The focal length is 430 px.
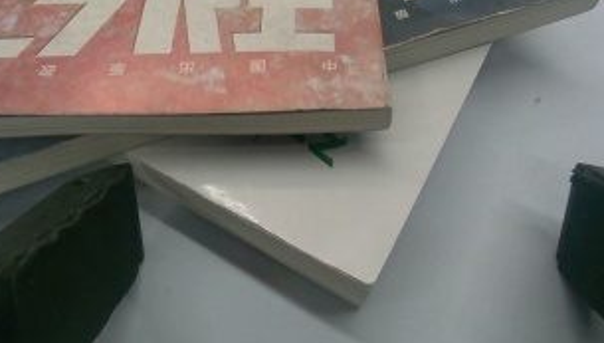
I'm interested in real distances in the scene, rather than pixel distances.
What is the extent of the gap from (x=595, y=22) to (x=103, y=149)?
141mm

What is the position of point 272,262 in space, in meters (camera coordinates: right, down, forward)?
(-0.006, 0.020, 0.095)

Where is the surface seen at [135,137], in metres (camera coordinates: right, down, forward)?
(-0.033, -0.007, 0.086)

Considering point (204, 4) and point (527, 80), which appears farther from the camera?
point (527, 80)

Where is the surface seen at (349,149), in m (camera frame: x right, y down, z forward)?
(0.010, -0.004, 0.087)

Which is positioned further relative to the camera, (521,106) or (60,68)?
(521,106)

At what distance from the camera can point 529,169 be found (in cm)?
10.4

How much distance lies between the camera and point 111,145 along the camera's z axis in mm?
85

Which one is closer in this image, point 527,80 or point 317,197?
point 317,197

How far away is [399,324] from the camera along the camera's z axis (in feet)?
0.291

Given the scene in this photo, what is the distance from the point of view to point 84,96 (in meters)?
0.078

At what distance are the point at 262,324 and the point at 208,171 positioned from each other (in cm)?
3.3

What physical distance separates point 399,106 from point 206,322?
0.199 feet

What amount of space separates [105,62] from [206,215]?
0.117 ft

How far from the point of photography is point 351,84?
0.078 meters

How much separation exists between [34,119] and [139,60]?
2.1 centimetres

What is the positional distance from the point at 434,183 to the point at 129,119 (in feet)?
0.226

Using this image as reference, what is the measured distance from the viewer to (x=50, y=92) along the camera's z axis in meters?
0.078

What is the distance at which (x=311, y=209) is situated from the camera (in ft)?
0.268

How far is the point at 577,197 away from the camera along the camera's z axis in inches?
3.06

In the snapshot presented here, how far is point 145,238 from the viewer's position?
0.099 m
